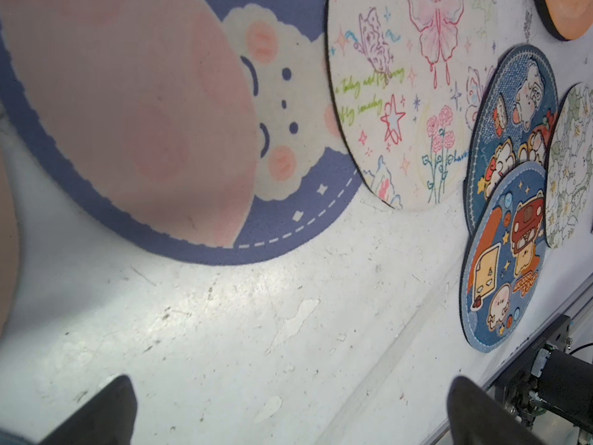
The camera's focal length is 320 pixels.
With the gripper as reference, the butterfly coaster at 411,35 sits to the right.
To be level with the butterfly coaster at 411,35, the gripper must still advance 149 mm.
